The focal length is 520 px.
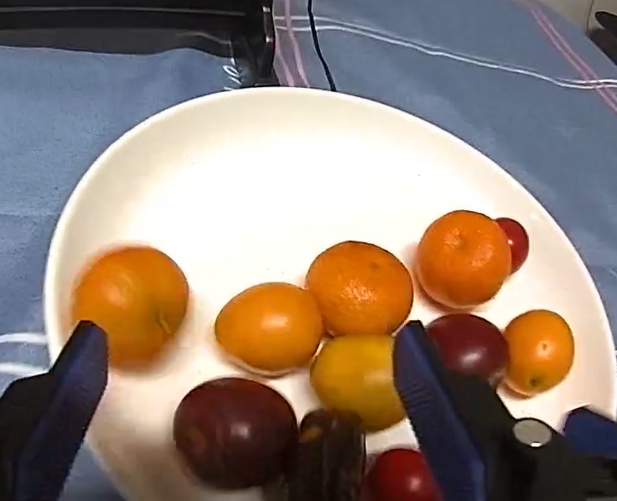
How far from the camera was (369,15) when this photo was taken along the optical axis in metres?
0.44

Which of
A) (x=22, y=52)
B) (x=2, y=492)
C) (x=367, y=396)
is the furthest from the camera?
(x=22, y=52)

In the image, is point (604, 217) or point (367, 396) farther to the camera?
point (604, 217)

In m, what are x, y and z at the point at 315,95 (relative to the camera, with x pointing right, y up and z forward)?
(0.005, 0.086, 0.279)

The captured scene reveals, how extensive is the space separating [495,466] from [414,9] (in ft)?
1.63

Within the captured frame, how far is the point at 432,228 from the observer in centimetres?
23.3

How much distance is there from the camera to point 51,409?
0.263 feet

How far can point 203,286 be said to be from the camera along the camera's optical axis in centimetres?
21.7

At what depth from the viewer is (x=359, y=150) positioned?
0.28m

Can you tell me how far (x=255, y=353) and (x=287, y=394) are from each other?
0.03 metres

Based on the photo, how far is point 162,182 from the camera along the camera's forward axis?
0.23m

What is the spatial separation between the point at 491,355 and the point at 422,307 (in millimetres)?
59

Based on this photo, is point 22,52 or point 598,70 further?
point 598,70

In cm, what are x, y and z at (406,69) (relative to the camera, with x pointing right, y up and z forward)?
(8.1, 14.3, 39.3)

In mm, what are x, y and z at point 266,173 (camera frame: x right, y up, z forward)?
(-22, 39, 263)

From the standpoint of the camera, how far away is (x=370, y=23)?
43.3 centimetres

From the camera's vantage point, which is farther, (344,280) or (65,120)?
(65,120)

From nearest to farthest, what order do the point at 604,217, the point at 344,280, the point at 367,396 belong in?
1. the point at 367,396
2. the point at 344,280
3. the point at 604,217

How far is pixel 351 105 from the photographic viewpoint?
0.28 metres

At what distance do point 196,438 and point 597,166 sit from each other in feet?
1.25

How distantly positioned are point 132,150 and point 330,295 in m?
0.11

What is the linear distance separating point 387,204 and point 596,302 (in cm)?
12.6

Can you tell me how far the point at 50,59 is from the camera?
29.7 cm
